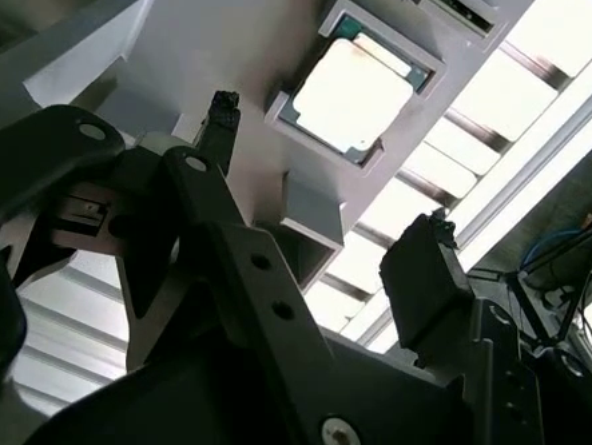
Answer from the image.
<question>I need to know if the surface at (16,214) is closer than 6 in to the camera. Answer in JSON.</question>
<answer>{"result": true}</answer>
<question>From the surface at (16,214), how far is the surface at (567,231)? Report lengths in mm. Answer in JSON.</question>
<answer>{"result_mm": 1452}</answer>
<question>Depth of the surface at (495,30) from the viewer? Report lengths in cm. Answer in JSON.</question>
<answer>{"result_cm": 21.2}</answer>
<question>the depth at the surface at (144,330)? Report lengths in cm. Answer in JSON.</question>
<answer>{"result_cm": 10.3}</answer>
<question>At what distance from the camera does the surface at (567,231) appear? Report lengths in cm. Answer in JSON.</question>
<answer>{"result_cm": 133.8}</answer>
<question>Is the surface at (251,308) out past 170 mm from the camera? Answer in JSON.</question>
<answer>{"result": false}</answer>
